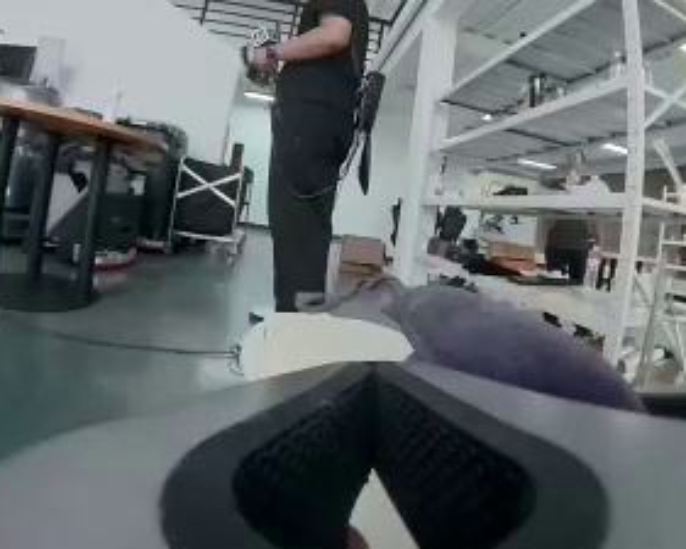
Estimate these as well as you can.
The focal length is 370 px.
The distance from the camera to the bin seen at column 311, row 345 is 0.4 metres.
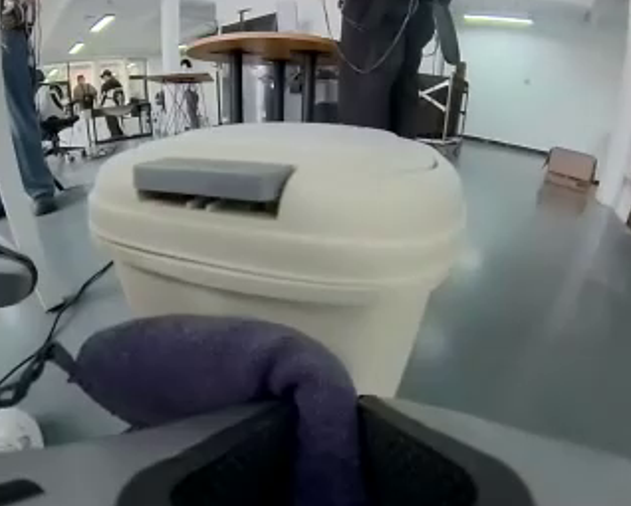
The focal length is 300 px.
The distance from the camera to point column 506, row 131 is 4.5 metres.
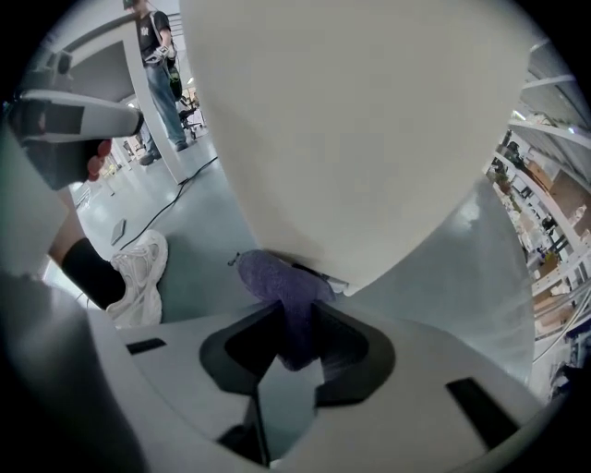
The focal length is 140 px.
The distance from the camera to point column 223, row 279 is 0.3 metres.
